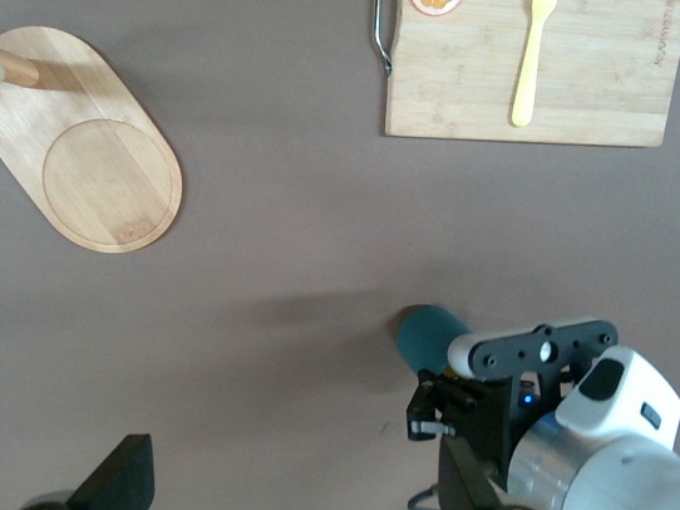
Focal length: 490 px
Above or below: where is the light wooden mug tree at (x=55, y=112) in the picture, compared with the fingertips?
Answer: above
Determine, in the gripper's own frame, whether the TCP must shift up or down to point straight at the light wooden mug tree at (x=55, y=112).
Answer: up
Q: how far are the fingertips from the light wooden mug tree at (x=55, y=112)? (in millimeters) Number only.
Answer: 429
